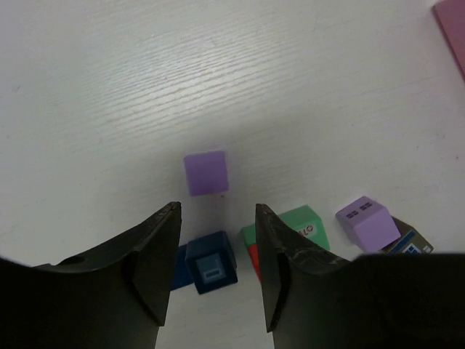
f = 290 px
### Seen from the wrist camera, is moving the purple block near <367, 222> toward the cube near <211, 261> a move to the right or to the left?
Left.

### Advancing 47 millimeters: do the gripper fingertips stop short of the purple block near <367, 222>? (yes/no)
No.

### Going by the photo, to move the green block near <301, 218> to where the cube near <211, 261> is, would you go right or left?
Left.

